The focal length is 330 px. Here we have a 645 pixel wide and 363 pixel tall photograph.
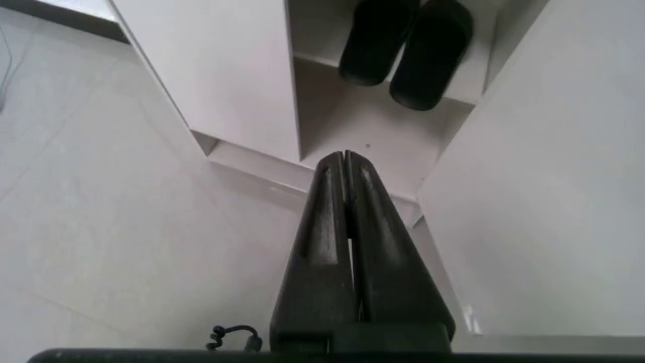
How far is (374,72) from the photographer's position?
1.626 ft

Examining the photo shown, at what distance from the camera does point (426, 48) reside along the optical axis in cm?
48.4

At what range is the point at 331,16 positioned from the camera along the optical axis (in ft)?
1.824

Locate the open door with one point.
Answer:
(544, 202)

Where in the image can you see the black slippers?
[411, 42]

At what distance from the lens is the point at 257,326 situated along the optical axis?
696 mm

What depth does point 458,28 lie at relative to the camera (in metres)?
0.474

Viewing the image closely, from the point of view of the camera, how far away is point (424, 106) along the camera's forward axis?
0.484 metres

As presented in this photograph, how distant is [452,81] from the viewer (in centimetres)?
48.5
